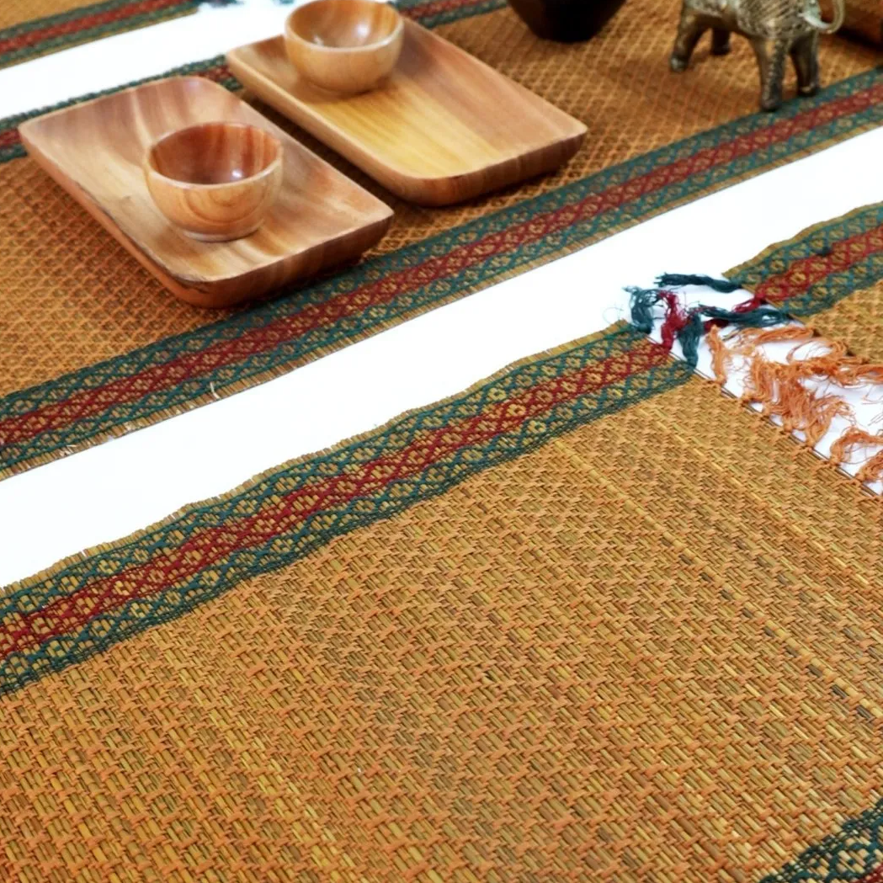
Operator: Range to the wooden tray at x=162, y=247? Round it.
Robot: 4 feet
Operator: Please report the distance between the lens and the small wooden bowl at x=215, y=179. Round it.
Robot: 4 feet
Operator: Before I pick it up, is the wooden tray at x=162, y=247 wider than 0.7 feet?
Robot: Nope
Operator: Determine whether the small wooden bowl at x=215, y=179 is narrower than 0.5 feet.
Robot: Yep
